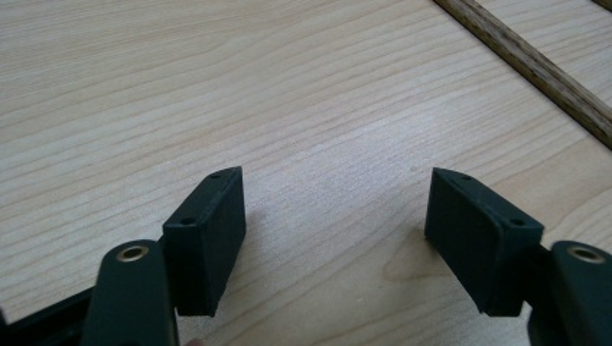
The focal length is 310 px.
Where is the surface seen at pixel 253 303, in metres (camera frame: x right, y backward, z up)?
(-0.016, -0.096, -0.040)

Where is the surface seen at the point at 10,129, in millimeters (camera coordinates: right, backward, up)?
(-120, -127, 18)

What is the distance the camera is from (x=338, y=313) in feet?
0.310

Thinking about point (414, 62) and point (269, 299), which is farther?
point (414, 62)

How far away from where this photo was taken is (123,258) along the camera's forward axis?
2.50 inches

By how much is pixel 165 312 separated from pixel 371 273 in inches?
2.65

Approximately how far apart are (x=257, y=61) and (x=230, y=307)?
0.109 m

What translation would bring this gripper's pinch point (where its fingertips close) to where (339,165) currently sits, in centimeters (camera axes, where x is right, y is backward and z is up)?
(0.3, -0.7, 1.1)

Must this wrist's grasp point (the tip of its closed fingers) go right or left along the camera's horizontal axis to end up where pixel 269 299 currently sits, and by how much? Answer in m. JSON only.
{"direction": "left", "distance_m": 0.021}

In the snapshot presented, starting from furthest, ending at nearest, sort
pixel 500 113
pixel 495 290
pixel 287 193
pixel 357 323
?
pixel 500 113 > pixel 287 193 > pixel 357 323 > pixel 495 290

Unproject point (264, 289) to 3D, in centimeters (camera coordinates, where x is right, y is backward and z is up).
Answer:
(-1.3, -9.8, -3.6)

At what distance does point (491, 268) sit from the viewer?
6.6cm

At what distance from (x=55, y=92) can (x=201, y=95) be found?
64 mm

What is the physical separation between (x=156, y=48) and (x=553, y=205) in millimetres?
183

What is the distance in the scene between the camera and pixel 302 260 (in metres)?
0.102

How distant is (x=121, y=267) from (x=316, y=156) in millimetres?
78

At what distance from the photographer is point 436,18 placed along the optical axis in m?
0.168

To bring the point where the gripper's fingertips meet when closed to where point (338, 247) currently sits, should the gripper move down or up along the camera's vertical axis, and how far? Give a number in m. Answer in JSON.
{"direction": "down", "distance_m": 0.017}

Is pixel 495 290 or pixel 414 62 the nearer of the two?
pixel 495 290

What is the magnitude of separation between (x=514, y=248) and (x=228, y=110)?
11.1cm

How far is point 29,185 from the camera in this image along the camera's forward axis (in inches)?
4.50

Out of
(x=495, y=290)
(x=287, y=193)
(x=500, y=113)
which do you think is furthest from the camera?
(x=500, y=113)

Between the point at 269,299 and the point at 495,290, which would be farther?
the point at 269,299

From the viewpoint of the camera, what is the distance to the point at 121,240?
105 mm

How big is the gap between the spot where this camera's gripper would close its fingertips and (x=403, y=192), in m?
0.026

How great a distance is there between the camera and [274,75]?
0.144 metres

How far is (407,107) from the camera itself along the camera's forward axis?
13.6cm
